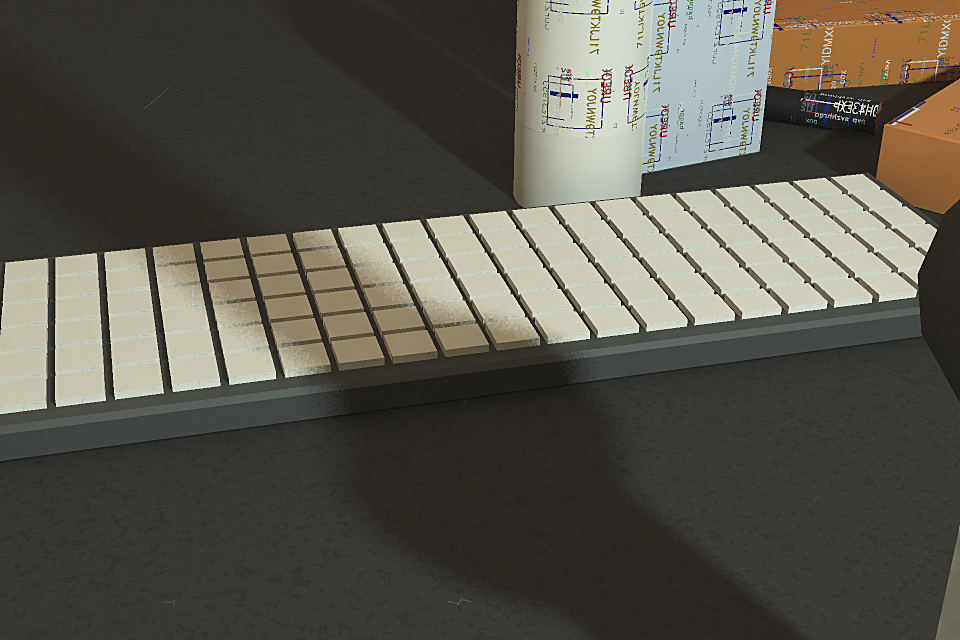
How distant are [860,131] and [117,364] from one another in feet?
1.384

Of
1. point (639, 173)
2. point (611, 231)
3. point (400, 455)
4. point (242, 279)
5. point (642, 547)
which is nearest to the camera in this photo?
point (642, 547)

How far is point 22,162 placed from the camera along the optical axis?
68.2 centimetres

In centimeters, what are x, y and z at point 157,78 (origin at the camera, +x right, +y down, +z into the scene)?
(-18.7, -14.0, 79.7)

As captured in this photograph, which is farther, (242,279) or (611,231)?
(611,231)

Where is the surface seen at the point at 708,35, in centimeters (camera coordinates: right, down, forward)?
(10.9, -13.6, 65.5)

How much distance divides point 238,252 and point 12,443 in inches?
5.42

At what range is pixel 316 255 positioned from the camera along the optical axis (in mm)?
552

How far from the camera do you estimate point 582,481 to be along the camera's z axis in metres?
0.445

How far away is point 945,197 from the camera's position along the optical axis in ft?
2.064

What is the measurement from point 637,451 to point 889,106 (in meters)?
0.386

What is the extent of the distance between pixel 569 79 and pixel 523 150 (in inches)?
1.78

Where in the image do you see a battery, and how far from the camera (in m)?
[822,110], 0.722 m

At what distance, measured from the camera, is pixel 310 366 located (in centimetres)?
47.5

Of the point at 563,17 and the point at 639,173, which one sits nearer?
the point at 563,17

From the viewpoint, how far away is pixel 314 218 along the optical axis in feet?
2.052

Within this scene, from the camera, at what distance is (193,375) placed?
46.9 cm

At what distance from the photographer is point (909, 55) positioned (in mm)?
789
